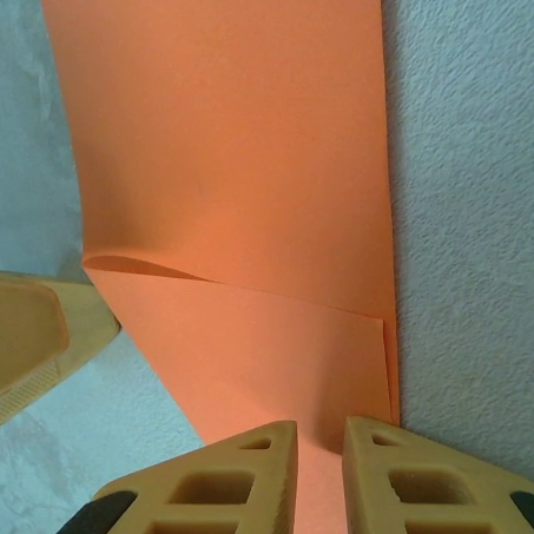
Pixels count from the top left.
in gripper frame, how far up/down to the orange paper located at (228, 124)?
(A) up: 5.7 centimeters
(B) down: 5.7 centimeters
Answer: (A) up: 5.7 centimeters
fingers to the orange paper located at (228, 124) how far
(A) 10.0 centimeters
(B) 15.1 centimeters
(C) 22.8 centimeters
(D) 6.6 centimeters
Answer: (D) 6.6 centimeters
